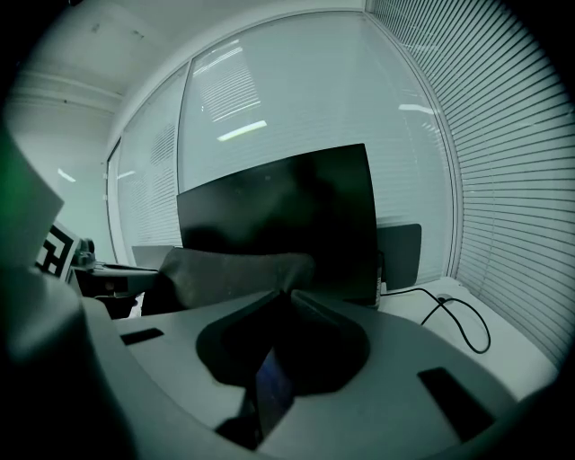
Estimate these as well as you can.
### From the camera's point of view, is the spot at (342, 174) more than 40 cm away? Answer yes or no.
No.

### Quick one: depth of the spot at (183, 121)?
Around 54.8 cm.

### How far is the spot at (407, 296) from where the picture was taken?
Around 35.7 cm.

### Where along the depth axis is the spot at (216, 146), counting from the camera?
Around 51.3 cm.

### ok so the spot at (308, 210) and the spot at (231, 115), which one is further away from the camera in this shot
The spot at (231, 115).

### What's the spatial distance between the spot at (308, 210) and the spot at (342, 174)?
Around 10.2 cm.

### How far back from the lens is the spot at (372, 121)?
Around 36.6 cm.

